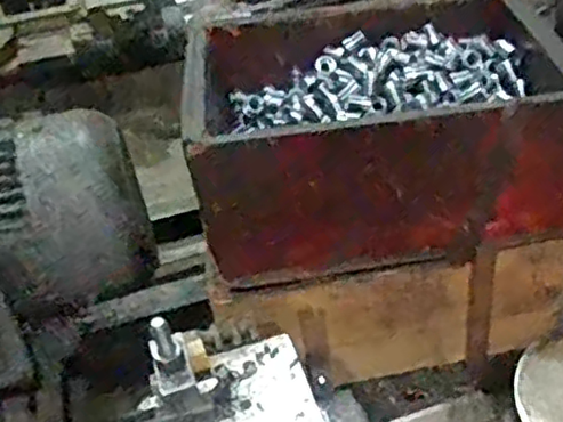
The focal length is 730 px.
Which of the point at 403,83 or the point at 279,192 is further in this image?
the point at 403,83

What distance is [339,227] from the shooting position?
655 mm

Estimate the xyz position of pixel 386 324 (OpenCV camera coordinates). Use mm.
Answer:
(107, 114, 723)

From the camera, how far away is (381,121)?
594 mm

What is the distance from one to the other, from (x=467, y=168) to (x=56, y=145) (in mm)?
379

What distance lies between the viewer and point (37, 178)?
68.9 cm

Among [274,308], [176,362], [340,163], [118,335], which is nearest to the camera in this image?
[176,362]

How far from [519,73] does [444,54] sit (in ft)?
0.249

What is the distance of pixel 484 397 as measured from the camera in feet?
1.948

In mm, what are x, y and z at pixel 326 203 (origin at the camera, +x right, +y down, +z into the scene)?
(41, -6, 642)

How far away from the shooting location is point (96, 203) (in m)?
0.689

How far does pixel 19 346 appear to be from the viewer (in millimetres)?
659

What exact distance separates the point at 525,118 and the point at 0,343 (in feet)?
1.582

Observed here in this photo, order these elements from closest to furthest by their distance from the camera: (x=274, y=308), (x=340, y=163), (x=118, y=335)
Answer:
(x=340, y=163) → (x=274, y=308) → (x=118, y=335)

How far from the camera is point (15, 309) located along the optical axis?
0.682m

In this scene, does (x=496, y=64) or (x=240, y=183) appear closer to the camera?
(x=240, y=183)

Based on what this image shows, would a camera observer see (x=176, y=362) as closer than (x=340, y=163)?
Yes

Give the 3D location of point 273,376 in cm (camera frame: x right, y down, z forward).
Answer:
(-0.5, 12.6, 55.2)

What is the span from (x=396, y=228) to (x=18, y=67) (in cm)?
89.4

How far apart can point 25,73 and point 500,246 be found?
37.33 inches

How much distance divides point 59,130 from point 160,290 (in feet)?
0.910

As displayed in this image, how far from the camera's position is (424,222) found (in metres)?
0.651

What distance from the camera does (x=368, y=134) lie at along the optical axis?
601 millimetres
